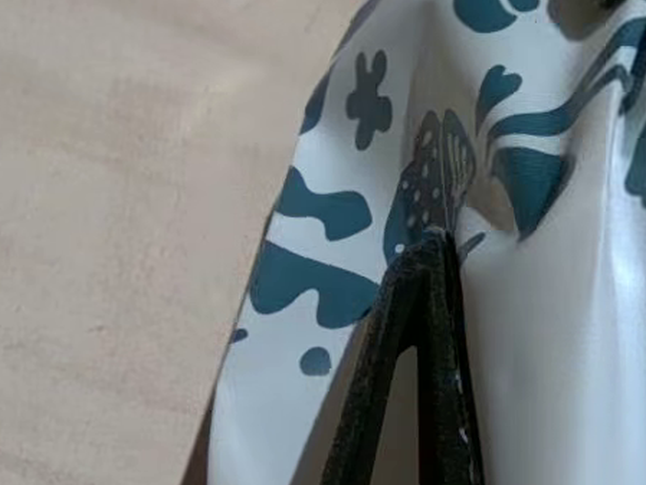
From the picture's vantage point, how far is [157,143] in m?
0.20

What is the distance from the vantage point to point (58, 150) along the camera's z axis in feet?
0.64

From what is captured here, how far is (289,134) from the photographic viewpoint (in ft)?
0.70

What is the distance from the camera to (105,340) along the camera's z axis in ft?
0.58

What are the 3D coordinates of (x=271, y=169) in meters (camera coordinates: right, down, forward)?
(-0.011, -0.016, 0.208)

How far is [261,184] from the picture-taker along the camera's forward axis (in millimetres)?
205

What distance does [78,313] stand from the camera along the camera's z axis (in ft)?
0.58

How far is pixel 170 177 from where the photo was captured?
19.9cm

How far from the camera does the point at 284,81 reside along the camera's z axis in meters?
0.22

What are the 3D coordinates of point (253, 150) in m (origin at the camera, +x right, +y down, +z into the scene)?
(-0.014, -0.020, 0.210)

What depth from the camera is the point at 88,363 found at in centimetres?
17.3

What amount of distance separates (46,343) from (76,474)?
2.6 cm

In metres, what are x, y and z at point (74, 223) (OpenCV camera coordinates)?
(-0.048, -0.003, 0.188)
